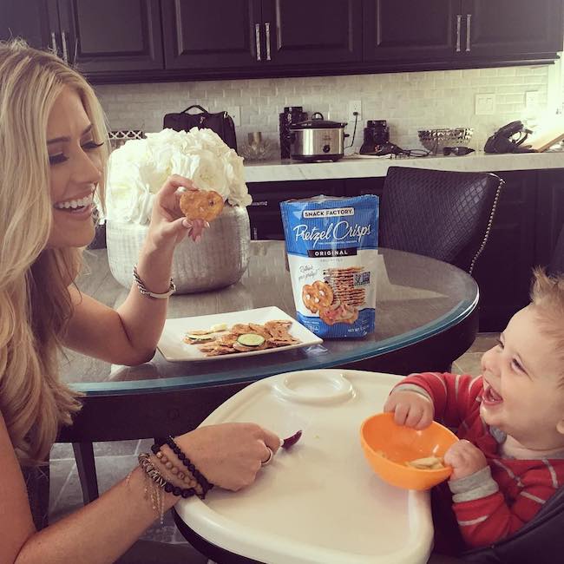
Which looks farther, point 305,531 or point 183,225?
point 183,225

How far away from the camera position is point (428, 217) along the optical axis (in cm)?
227

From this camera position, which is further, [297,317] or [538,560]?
[297,317]

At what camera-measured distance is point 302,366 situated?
1131mm

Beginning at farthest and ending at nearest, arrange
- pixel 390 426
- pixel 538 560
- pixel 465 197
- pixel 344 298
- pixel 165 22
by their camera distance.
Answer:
pixel 165 22 > pixel 465 197 > pixel 344 298 > pixel 390 426 > pixel 538 560

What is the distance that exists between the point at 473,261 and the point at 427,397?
1.25 meters

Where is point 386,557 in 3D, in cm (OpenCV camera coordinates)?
(10, 26, 67)

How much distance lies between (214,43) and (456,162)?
1.47 m

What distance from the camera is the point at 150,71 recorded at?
12.9ft

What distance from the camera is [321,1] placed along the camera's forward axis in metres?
3.89

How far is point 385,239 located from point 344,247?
1291 millimetres

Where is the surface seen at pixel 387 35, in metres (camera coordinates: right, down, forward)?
(0.59, -1.38, 3.96)

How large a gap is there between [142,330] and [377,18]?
10.5 ft

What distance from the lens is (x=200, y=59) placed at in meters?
3.93

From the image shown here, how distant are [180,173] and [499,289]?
2918 millimetres

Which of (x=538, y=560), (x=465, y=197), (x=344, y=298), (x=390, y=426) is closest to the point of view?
(x=538, y=560)

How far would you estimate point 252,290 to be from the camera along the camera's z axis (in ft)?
5.34

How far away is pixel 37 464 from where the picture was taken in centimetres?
108

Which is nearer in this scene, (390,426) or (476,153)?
(390,426)

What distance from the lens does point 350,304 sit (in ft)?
3.96

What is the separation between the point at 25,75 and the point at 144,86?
337cm

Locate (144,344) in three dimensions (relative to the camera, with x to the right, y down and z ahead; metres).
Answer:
(-0.24, 0.11, 1.23)

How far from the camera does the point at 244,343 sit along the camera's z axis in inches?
46.5
